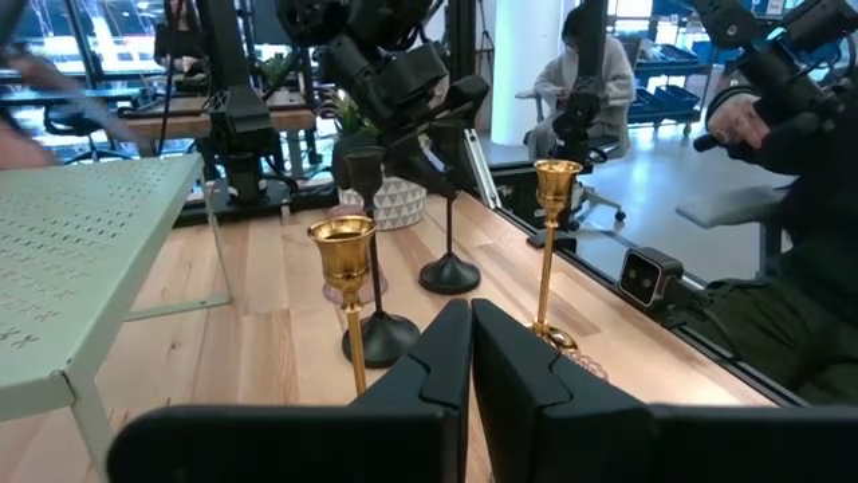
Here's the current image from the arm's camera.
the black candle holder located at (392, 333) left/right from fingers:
4 centimetres to the left
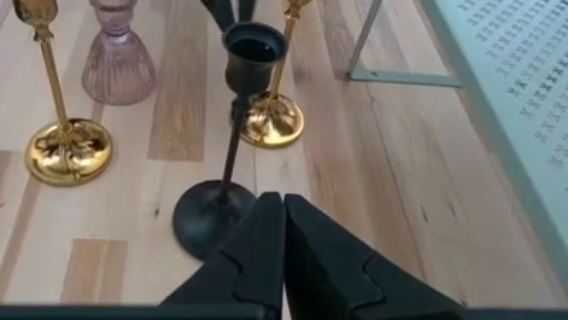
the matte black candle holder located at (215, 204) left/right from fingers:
3 centimetres to the left
